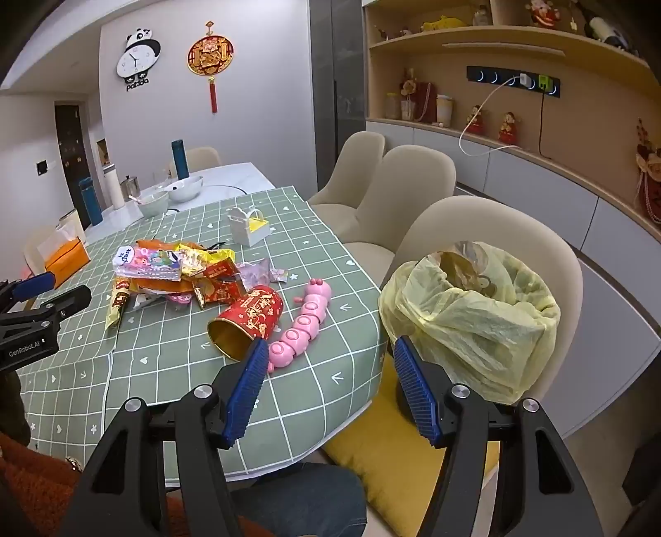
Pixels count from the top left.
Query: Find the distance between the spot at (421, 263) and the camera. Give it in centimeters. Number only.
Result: 31.3
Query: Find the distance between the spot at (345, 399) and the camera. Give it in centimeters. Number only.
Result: 27.3
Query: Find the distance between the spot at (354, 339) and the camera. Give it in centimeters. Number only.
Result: 30.7
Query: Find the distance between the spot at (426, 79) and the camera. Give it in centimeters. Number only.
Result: 103.7
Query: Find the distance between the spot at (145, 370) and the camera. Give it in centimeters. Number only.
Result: 25.7
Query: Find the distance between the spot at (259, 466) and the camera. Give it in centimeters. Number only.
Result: 19.0
